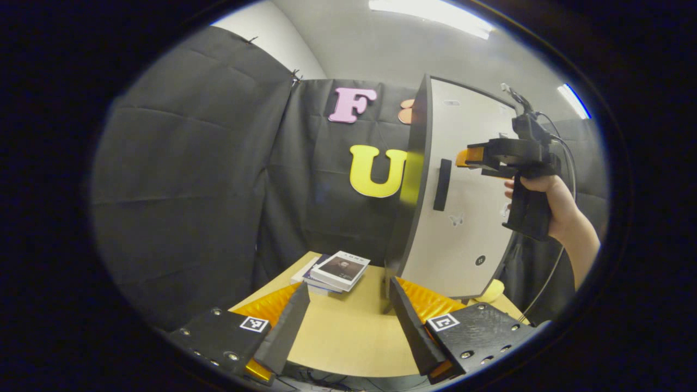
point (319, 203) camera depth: 99.3 cm
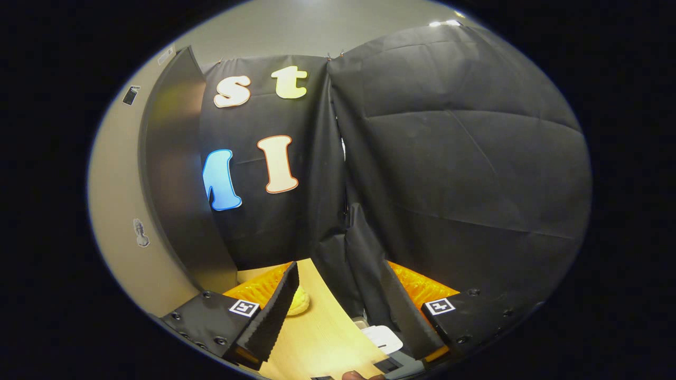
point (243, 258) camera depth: 74.9 cm
